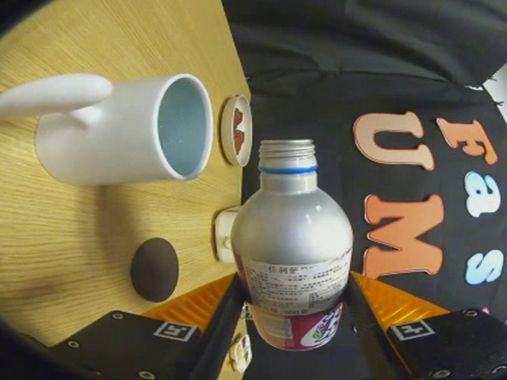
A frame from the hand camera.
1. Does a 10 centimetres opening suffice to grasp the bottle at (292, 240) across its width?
yep
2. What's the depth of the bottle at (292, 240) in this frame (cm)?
about 10.4 centimetres
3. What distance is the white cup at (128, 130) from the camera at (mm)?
about 112 millimetres
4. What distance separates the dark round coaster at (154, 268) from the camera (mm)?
about 257 millimetres
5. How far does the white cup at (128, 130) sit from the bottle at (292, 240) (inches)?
about 4.2 inches
